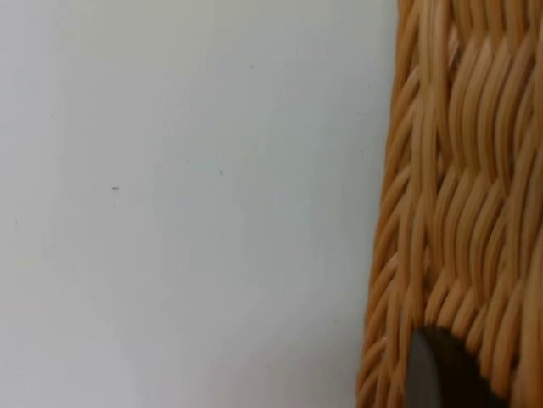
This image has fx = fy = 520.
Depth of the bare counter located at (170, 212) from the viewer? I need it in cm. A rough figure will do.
Approximately 17 cm.
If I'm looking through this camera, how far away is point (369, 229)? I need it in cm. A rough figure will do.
Approximately 19 cm.
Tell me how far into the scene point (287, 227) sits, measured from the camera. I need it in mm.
Approximately 180 mm.
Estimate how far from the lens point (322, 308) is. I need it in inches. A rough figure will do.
Approximately 7 in.
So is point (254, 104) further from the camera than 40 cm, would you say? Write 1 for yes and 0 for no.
0
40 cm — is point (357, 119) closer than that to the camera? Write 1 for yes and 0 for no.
1
